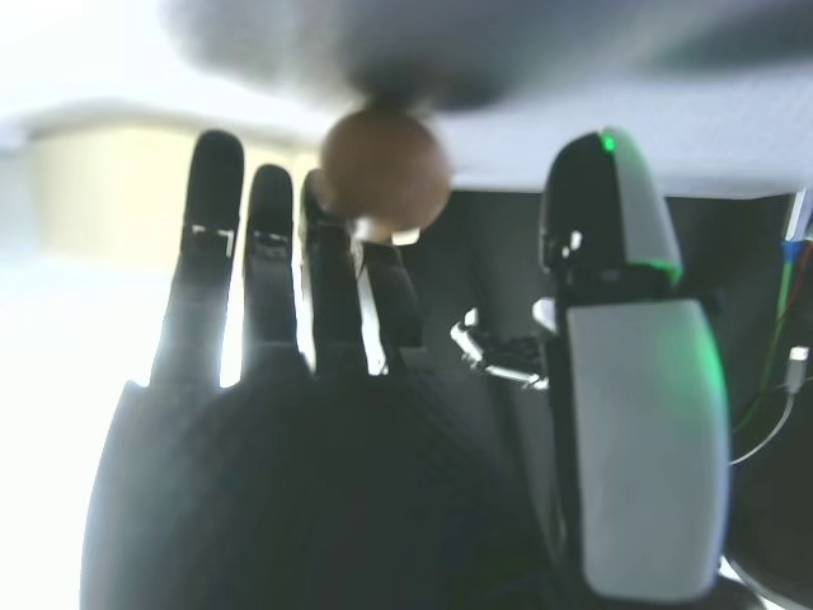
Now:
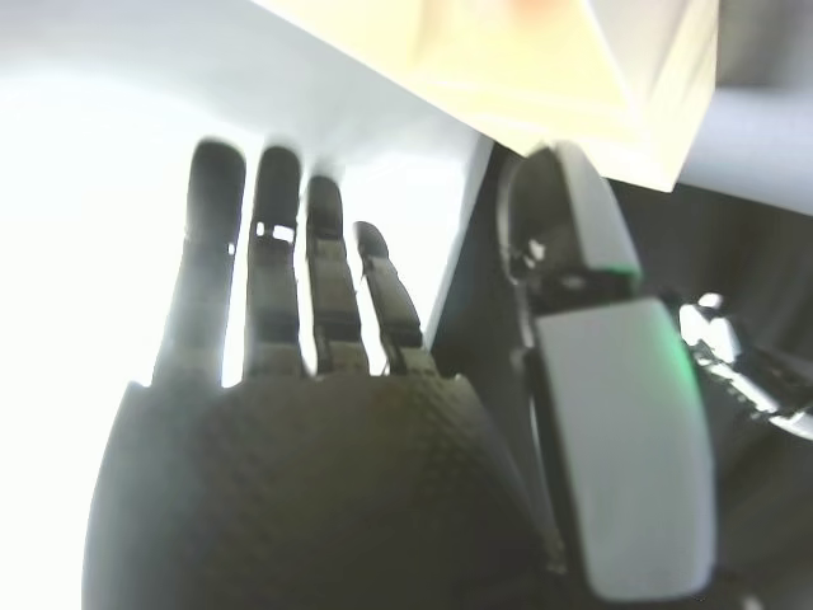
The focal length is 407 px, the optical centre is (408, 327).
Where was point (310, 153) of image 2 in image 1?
hidden
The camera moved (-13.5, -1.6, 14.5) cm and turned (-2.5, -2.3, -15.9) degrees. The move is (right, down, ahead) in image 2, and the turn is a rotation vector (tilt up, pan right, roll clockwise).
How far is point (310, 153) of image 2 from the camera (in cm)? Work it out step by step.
Match in image 1: hidden, so can't triangulate
Depth by eye ≈ 44.6 cm
